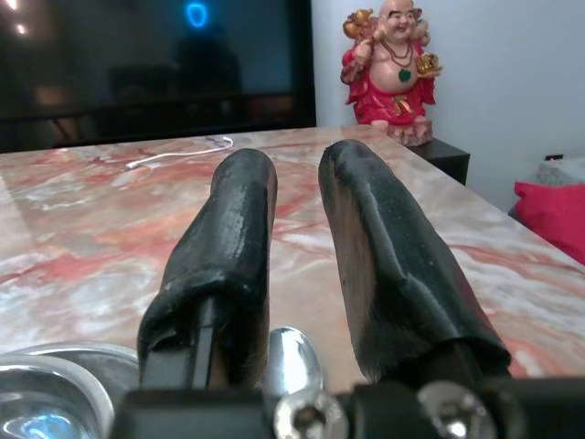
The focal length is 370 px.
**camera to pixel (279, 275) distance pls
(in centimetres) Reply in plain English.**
From the viewpoint of this photo, pixel (279, 275) is 33.3 cm away.

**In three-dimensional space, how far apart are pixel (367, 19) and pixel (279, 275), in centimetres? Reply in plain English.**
The Euclidean distance from pixel (367, 19) to pixel (279, 275) measures 116.2 cm.

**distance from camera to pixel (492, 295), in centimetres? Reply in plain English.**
Relative to the camera, pixel (492, 295) sits at a depth of 29.3 cm.

